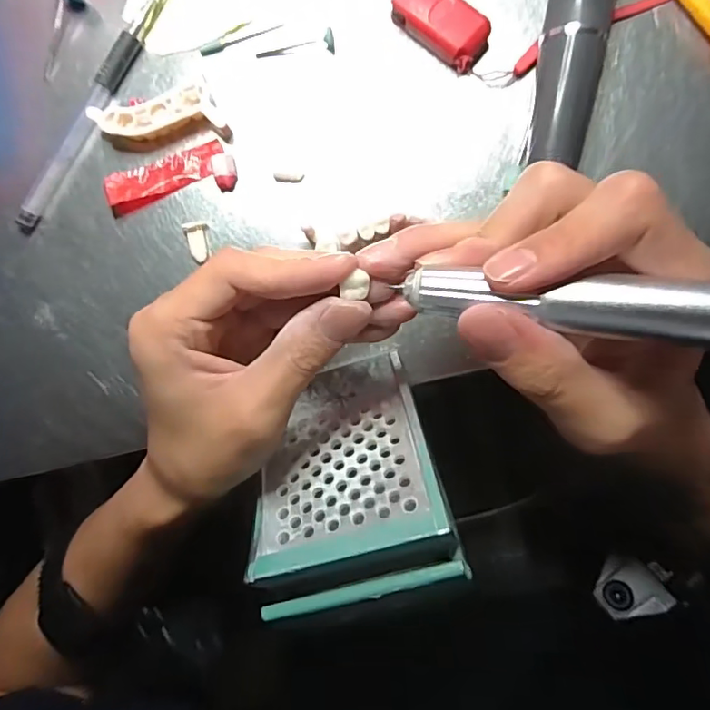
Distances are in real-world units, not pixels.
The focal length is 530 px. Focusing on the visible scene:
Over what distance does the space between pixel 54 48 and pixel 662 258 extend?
0.976ft

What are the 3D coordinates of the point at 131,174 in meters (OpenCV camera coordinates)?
(-0.114, -0.092, 0.249)

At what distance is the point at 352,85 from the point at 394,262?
0.122m

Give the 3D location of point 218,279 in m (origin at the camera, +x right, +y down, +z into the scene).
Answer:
(-0.048, -0.027, 0.179)

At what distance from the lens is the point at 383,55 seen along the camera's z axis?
24.1 centimetres

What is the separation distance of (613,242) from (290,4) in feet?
0.659

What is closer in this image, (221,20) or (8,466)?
(221,20)

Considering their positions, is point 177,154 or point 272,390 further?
point 177,154

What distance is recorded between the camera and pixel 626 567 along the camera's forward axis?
10.73 inches

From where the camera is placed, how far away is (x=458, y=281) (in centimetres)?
16.5

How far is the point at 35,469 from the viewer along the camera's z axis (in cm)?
27.3

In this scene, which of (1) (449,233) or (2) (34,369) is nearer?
(1) (449,233)

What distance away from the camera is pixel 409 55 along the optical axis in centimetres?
24.0

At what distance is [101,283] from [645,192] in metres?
0.239

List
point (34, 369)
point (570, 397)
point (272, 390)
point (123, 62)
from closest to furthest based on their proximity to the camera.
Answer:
point (570, 397)
point (272, 390)
point (123, 62)
point (34, 369)

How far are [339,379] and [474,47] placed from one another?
0.534 feet

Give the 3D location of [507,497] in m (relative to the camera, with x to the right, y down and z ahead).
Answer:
(0.099, 0.091, 0.376)

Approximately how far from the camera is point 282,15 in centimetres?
24.1

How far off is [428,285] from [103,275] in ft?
0.592

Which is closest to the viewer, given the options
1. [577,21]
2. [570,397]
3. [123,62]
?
[570,397]

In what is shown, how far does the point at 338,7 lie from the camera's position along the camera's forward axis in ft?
0.786

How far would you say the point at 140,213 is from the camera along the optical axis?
25.5 centimetres

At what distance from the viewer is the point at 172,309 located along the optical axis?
182 mm
